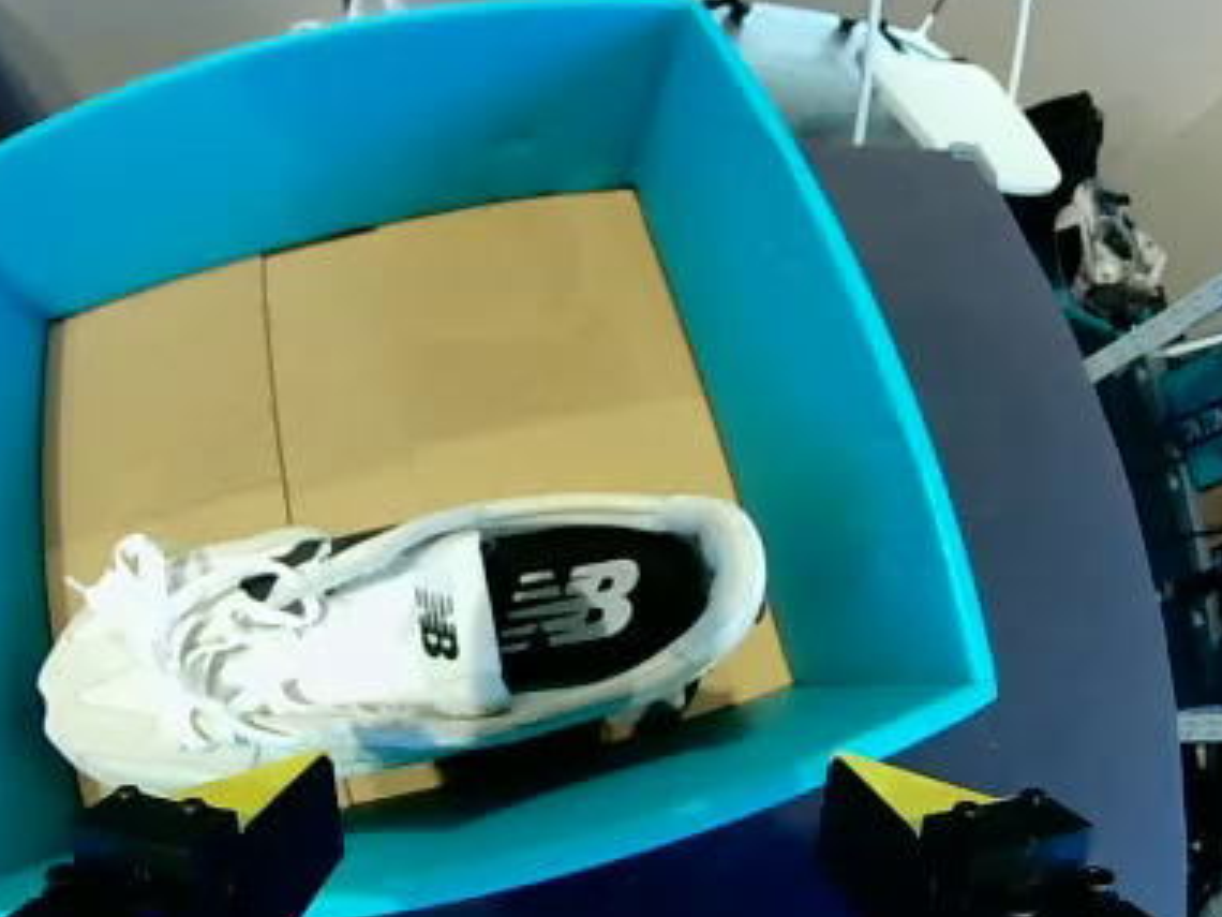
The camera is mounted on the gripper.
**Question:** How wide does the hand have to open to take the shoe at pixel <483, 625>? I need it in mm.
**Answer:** Something like 70 mm.

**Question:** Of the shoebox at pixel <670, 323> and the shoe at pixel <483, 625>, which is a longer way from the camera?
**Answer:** The shoebox is deeper.

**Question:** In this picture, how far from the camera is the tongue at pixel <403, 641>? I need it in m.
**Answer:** Looks like 0.190 m.

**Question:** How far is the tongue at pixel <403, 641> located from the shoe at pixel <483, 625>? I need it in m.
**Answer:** Looks like 0.025 m.

